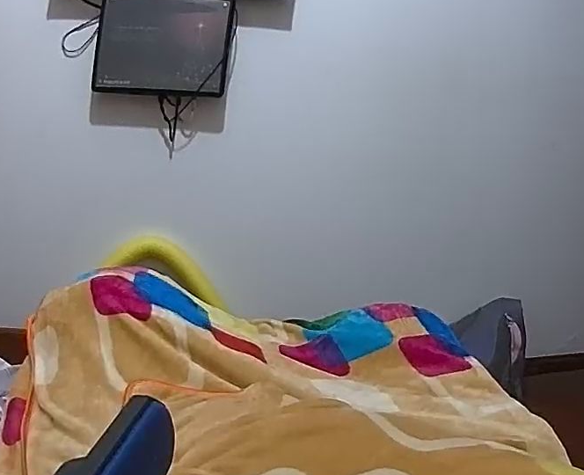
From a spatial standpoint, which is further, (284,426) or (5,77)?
(5,77)

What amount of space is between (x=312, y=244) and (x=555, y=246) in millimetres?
942

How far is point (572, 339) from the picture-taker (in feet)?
6.591

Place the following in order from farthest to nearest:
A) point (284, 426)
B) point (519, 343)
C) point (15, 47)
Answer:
point (519, 343), point (15, 47), point (284, 426)

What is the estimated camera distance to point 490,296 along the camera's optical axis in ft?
6.180

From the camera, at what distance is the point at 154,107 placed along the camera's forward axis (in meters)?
1.561

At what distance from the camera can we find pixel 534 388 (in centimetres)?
189.9

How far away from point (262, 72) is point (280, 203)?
0.407m

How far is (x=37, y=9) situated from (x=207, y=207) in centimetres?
83.8

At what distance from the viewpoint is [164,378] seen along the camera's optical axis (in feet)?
2.426

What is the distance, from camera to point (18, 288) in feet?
5.261

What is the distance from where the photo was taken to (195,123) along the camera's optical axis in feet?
5.219

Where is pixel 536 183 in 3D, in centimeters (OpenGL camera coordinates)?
(87.5, 20.2, -181.0)

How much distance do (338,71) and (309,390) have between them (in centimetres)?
112.5

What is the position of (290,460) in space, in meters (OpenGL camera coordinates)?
(-0.008, -0.221, -0.511)

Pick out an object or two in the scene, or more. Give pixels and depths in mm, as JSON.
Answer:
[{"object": "colourful blanket", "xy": [310, 473], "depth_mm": 498}]

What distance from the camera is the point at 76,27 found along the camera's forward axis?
1.467 meters

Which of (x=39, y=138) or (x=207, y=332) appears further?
(x=39, y=138)
